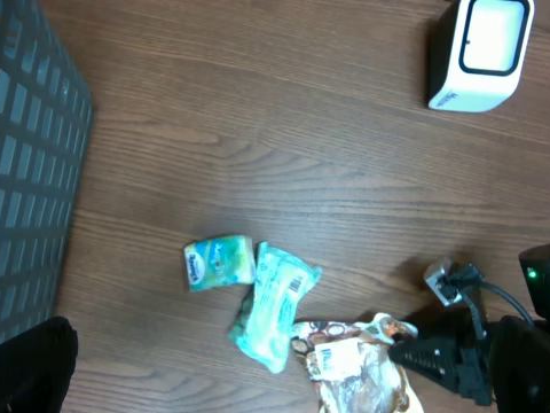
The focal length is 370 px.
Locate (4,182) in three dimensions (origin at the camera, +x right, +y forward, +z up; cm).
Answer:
(-19.6, 26.6, 1.7)

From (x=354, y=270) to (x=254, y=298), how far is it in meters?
0.131

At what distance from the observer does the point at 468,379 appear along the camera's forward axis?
14.40 inches

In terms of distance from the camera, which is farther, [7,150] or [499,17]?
[499,17]

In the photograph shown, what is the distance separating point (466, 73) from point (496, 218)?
0.627 ft

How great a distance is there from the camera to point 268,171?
456 mm

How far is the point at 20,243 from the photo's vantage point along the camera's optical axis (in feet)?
1.012

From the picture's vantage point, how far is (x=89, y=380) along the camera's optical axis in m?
0.421

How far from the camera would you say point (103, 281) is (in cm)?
42.8

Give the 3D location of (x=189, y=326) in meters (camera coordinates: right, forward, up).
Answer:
(-0.100, 0.436, -0.141)

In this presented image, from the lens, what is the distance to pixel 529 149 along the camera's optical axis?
1.625ft

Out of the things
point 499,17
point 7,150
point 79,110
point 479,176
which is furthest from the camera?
point 479,176

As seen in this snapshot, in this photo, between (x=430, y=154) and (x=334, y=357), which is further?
(x=430, y=154)

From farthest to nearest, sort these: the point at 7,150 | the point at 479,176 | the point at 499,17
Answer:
the point at 479,176 → the point at 499,17 → the point at 7,150

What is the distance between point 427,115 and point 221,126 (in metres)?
0.266

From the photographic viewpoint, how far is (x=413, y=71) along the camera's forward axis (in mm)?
485

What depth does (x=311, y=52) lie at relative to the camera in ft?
1.547

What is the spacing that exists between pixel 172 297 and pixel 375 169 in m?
0.293

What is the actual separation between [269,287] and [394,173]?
8.37 inches

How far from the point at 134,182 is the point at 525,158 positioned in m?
0.504

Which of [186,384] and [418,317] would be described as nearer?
[186,384]

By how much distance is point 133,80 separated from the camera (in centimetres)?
44.5

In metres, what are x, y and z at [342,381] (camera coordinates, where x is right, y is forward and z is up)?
(0.079, 0.436, -0.206)
